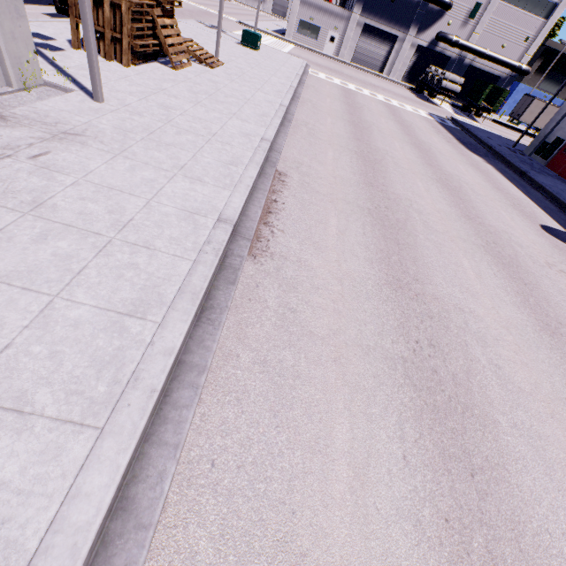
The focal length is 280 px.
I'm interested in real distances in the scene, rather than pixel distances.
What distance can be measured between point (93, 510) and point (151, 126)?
8.08 metres

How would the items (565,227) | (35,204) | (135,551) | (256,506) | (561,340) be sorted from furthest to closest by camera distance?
(565,227) → (561,340) → (35,204) → (256,506) → (135,551)

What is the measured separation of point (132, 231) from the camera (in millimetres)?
4516

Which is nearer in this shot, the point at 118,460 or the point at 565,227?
the point at 118,460

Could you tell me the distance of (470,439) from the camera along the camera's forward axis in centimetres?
389

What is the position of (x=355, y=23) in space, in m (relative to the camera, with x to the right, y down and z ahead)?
(9.72, -35.00, 38.16)

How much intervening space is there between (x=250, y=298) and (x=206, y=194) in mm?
2690

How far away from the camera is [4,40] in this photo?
6402 millimetres

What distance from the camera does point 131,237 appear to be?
4.41 m

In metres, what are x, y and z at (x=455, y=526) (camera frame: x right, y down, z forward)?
(1.89, 2.66, 3.09)

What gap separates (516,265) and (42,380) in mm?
10801

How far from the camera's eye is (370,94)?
25438 millimetres

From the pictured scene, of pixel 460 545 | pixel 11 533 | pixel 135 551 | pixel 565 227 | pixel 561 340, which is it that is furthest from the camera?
pixel 565 227

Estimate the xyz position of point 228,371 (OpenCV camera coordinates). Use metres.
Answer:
(-0.69, 1.13, 3.61)

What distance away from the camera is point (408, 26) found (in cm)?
3794

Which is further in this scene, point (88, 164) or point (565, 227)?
point (565, 227)

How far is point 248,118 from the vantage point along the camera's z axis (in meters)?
10.1

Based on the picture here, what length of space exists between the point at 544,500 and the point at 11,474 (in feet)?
18.9

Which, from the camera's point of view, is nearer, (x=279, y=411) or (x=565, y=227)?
(x=279, y=411)

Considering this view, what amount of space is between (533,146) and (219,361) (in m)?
31.6

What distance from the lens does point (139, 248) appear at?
14.1ft

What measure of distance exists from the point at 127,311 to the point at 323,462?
2.91 metres

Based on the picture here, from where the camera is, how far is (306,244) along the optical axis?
6.08 meters
